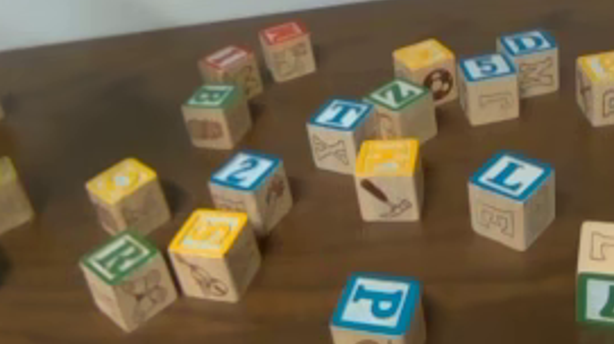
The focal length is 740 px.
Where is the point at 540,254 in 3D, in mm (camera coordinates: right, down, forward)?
(108, 38, 339)

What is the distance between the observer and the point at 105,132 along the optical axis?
51.0 centimetres

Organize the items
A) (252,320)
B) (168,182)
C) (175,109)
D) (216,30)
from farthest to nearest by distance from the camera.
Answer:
1. (216,30)
2. (175,109)
3. (168,182)
4. (252,320)

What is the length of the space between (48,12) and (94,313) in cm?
36.5

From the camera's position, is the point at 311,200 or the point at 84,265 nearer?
the point at 84,265

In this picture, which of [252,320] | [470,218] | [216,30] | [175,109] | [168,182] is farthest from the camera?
[216,30]

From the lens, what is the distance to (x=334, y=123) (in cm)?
40.7

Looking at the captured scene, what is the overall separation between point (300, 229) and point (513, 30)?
244mm

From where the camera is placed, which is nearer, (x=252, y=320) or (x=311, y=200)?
(x=252, y=320)

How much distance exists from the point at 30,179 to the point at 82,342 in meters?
0.16

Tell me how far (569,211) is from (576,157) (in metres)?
0.05

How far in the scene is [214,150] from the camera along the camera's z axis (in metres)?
0.47

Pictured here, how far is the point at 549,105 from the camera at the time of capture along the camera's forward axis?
17.14 inches

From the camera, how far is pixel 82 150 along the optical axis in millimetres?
495

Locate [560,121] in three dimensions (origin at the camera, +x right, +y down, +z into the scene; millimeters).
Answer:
(148, -30, 420)

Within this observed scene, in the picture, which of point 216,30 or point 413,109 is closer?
point 413,109

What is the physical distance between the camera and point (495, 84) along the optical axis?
0.42 metres

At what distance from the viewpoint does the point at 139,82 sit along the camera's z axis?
56.3cm

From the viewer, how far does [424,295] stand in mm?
334

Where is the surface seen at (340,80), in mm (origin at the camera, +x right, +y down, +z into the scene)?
(24, -64, 509)

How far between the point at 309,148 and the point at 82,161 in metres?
0.15

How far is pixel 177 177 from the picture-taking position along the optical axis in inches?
17.66

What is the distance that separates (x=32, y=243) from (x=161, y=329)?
0.12 m
